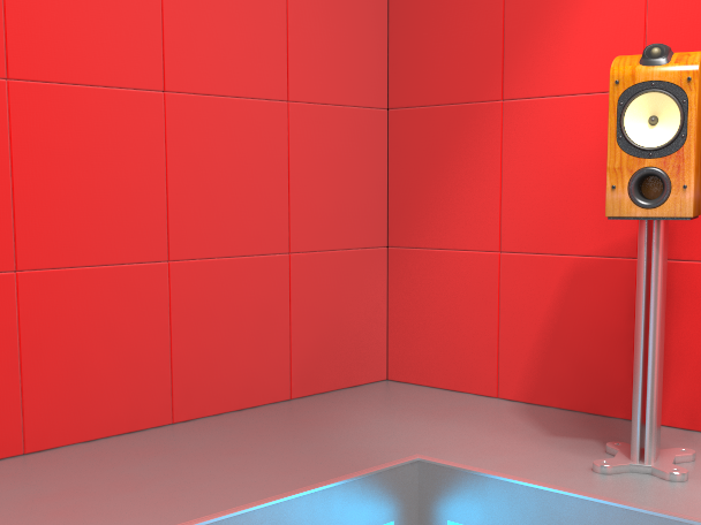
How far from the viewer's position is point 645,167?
2.50 metres

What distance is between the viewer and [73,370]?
2837 mm

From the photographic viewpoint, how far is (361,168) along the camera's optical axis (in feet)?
12.0

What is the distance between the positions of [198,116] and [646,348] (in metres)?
1.47

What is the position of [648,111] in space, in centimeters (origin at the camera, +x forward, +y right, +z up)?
(249, 71, 36)

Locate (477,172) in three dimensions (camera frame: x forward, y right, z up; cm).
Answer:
(350, 43, 30)

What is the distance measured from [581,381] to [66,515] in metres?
1.72

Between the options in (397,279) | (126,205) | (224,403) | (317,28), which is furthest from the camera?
(397,279)

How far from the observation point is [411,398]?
137 inches

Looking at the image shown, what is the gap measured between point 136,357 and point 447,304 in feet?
3.81

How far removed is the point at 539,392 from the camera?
3369 millimetres

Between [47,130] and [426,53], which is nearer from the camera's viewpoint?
[47,130]

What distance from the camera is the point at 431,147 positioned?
3.63 meters

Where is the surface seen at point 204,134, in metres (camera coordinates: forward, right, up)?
(3.15, -0.45, 0.39)

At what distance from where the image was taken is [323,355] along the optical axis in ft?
11.7

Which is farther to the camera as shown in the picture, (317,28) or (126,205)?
(317,28)

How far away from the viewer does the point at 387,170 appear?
3784 mm

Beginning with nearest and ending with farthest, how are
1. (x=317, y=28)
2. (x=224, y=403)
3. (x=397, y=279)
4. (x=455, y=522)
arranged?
(x=455, y=522)
(x=224, y=403)
(x=317, y=28)
(x=397, y=279)

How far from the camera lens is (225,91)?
3199mm

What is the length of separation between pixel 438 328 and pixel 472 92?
0.83 metres

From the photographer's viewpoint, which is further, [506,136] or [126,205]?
[506,136]

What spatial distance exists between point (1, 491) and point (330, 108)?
1.74 metres

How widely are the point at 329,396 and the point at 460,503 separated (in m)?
0.99
